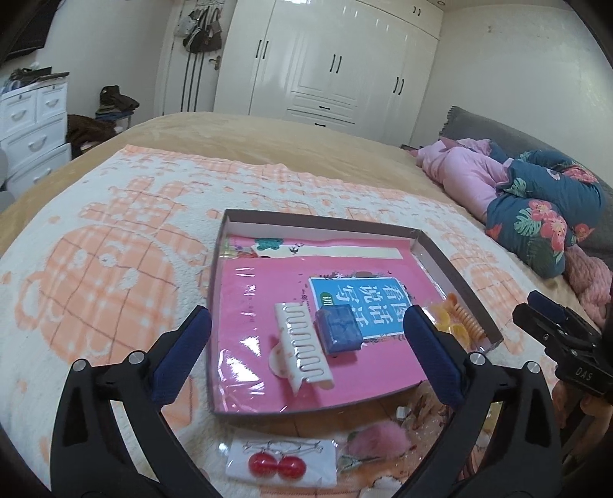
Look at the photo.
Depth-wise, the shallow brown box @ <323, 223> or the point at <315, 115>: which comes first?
the shallow brown box @ <323, 223>
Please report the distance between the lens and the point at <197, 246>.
about 25.8 centimetres
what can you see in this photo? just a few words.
bed, shallow box, hair clip, small blue box, wardrobe, drawers, blankets
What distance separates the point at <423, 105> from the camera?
about 228.0 centimetres
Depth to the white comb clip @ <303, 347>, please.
about 15.0 centimetres
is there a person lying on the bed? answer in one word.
no
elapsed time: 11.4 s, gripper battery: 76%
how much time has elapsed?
11.4 s have elapsed.
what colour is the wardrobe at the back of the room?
the wardrobe is white.
